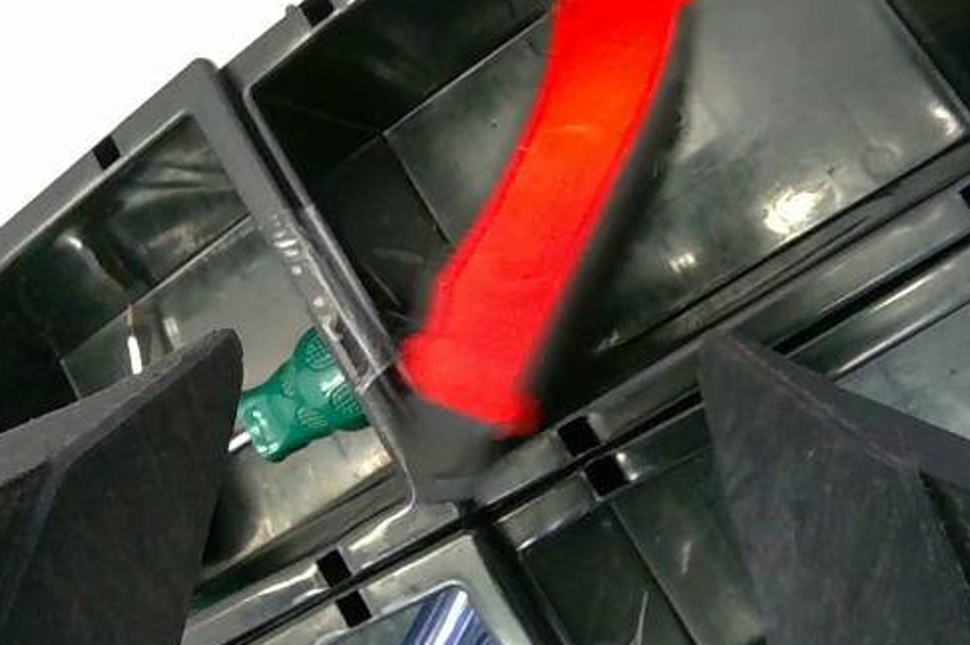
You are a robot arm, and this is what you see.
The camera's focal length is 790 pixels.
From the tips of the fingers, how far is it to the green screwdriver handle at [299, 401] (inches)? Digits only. 3.8
